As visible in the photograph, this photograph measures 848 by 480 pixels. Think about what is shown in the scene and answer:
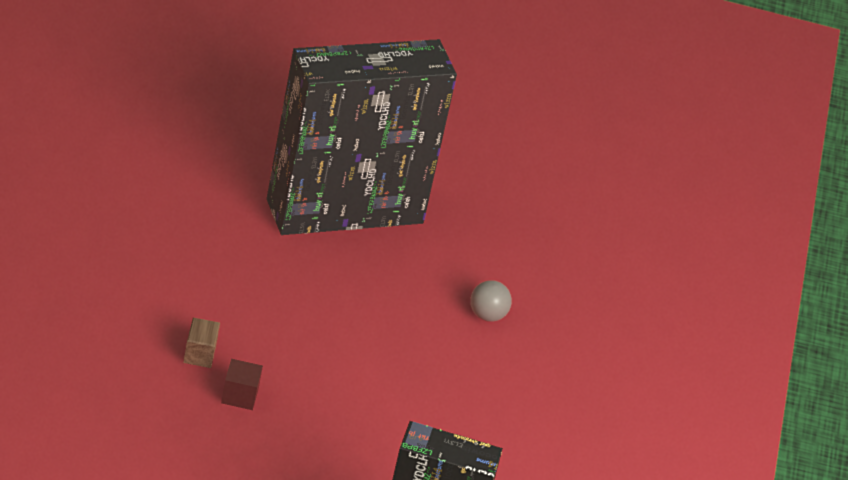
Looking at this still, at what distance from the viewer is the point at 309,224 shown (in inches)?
128.45

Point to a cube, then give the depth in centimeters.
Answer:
(241, 384), 303.9 centimeters

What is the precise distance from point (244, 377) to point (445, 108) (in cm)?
37.4

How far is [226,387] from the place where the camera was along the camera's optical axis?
3.044 m

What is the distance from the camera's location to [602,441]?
3110mm

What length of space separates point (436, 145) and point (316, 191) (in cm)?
13.5

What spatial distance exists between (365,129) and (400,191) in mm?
105

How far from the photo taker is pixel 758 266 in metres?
3.356

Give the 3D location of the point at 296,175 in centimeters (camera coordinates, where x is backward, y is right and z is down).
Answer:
(-320.9, -13.2, -6.7)

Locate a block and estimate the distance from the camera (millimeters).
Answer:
(201, 342), 3073 millimeters

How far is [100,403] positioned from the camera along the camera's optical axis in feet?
9.944

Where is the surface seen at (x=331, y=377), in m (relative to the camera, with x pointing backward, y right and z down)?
(-3.113, -0.093, 0.138)

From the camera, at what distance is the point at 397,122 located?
10.502 ft

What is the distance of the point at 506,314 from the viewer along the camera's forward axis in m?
3.206

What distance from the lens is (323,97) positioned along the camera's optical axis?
3.146 meters

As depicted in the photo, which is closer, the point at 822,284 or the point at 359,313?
the point at 359,313

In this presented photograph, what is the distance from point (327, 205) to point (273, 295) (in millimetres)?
124

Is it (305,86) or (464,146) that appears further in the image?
(464,146)

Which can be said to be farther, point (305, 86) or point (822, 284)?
point (822, 284)
